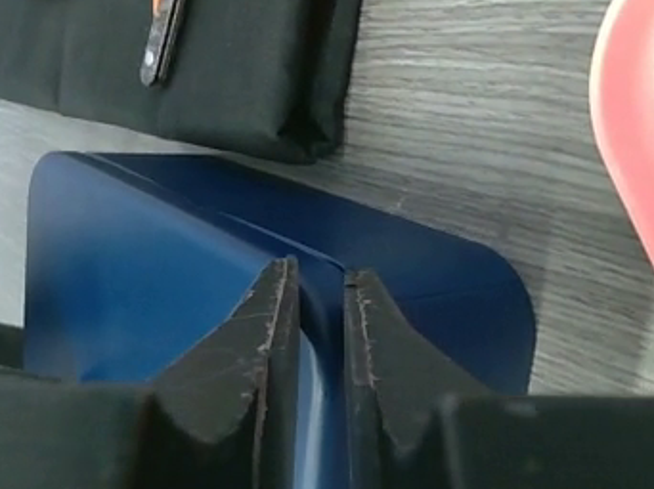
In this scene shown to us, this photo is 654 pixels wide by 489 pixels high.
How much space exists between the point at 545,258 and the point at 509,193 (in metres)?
0.019

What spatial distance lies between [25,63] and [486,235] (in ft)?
1.140

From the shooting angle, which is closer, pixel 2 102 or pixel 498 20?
pixel 498 20

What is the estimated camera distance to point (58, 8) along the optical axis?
404mm

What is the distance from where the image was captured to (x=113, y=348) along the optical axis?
225 mm

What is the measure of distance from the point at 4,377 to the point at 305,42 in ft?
0.466

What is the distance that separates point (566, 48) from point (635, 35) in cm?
2.4

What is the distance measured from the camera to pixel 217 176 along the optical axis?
24.6 centimetres

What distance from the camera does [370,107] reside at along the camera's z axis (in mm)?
229

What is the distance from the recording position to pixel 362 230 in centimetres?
20.0

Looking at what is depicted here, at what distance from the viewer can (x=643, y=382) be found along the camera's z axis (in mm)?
166

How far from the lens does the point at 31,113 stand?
18.71 inches

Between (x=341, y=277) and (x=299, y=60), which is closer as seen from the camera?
(x=341, y=277)

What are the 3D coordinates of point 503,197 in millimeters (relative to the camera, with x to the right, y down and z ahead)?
(46, -12, 192)

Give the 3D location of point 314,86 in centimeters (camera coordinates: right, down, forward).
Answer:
(-0.4, -4.9, 23.0)

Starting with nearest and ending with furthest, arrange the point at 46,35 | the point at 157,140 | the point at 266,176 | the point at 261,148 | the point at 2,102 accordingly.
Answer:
1. the point at 261,148
2. the point at 266,176
3. the point at 157,140
4. the point at 46,35
5. the point at 2,102

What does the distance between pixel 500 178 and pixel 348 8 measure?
0.076 meters

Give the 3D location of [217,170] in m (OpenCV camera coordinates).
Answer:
(-0.038, -0.026, 0.258)

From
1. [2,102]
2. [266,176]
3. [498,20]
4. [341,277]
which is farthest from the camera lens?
[2,102]

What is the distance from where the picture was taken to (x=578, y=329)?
0.178 metres

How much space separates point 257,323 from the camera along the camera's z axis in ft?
0.358

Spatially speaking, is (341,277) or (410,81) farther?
(410,81)

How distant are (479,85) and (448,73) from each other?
1.1 cm
